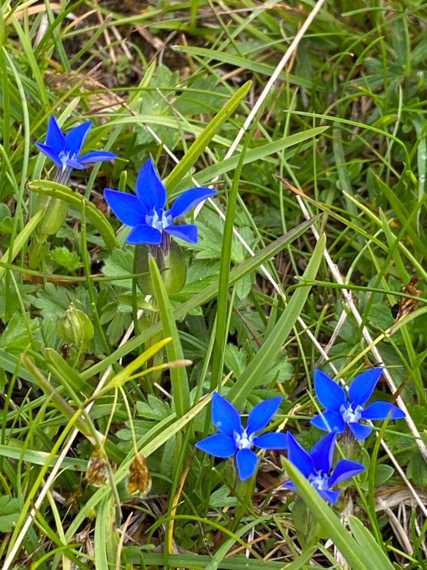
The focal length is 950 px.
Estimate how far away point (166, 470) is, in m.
0.183
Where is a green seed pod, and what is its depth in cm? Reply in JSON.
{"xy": [165, 265], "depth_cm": 17.8}
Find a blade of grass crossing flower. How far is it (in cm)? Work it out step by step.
Position in the image: (224, 278)
Edges: (212, 388), (248, 136)
Span in the image = √((248 − 212)² + (388 − 136)²) = 255 px
Actual span ≈ 4.7 cm
Depth = focal length × actual span ÷ span in the image = 950 × 4.7 ÷ 255 = 17.5 cm
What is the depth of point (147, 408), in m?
0.184
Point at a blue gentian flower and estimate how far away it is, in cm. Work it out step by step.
Position in the image: (153, 208)
Edges: (106, 200), (213, 195)
Span in the image = √((213 − 106)² + (200 − 195)²) = 107 px
Actual span ≈ 1.9 cm
Depth = focal length × actual span ÷ span in the image = 950 × 1.9 ÷ 107 = 16.9 cm
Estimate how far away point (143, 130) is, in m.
0.235
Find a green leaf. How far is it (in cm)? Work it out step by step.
Position in the image: (203, 295)
Edges: (82, 378), (318, 217)
Span in the image = √((318 − 82)² + (378 − 217)²) = 286 px
Actual span ≈ 5.5 cm
Depth = focal length × actual span ÷ span in the image = 950 × 5.5 ÷ 286 = 18.3 cm
